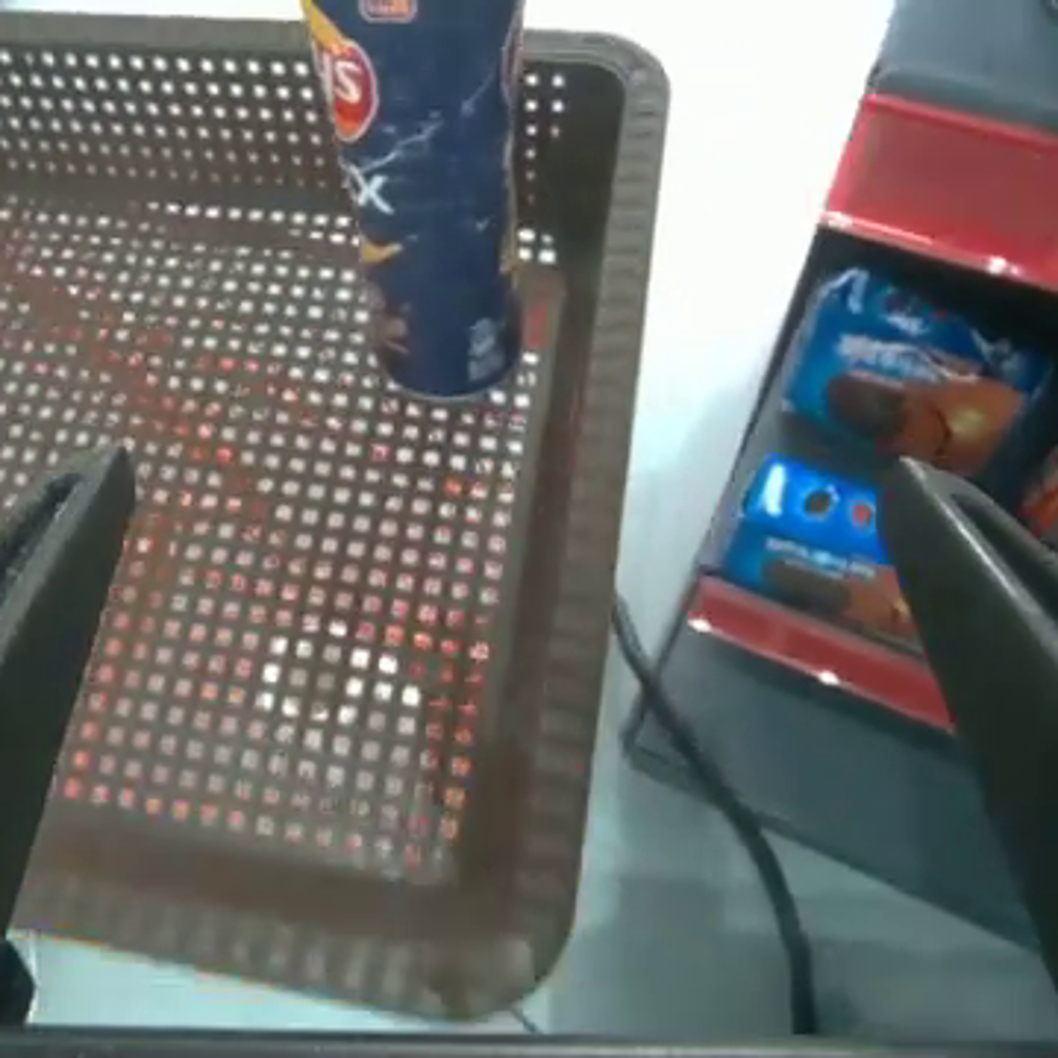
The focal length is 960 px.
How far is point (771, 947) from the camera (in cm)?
100.8
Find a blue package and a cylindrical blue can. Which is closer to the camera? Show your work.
Blue package: at (915, 386), depth ≈ 61.8 cm
Cylindrical blue can: at (418, 69), depth ≈ 24.5 cm
Compare the depths: 24.5 < 61.8
Answer: cylindrical blue can
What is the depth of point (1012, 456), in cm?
63.8
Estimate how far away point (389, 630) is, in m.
0.36
